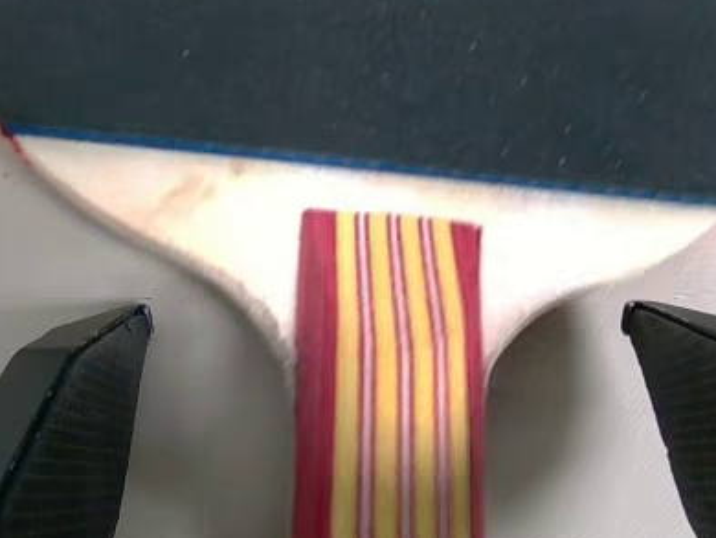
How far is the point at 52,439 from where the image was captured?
0.067m

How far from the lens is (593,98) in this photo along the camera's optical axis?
0.401ft

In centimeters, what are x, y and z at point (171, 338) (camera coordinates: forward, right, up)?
(10.9, -2.8, -1.1)

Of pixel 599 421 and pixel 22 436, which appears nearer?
pixel 22 436

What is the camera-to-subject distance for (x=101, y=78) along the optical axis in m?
0.103

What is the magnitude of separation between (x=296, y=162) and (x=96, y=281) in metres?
0.036

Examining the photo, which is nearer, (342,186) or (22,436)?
(22,436)

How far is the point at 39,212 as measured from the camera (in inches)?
4.25

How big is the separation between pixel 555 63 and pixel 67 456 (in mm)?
97

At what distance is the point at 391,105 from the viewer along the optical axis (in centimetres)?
11.3

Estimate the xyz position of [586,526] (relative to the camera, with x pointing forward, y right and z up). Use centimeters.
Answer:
(11.4, 3.5, -4.0)

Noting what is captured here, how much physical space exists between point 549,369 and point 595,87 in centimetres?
4.8

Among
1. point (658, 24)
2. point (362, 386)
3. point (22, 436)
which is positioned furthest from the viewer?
point (658, 24)

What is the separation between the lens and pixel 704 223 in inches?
4.83

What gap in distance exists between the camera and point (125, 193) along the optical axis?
10.2cm

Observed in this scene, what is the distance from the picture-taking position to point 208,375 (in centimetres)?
10.8

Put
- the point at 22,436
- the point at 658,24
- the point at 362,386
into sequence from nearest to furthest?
the point at 22,436
the point at 362,386
the point at 658,24

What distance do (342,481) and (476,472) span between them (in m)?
0.019

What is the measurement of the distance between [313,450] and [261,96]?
5.2 centimetres

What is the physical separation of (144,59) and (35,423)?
0.060m

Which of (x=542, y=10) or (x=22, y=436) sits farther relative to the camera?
(x=542, y=10)

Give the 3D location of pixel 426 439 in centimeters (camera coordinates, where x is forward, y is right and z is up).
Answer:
(9.1, 0.9, -2.1)

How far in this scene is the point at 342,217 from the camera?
0.101m
